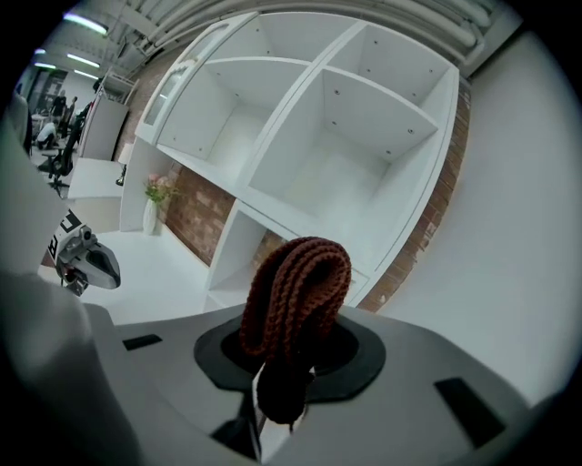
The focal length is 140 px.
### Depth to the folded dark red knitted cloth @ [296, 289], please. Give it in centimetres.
6.1

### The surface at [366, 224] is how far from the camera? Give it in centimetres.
33.6

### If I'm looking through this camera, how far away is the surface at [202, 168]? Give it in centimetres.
26.3

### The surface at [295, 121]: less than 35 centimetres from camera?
yes

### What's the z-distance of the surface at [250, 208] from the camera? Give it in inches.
9.8

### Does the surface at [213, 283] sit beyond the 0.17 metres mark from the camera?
yes

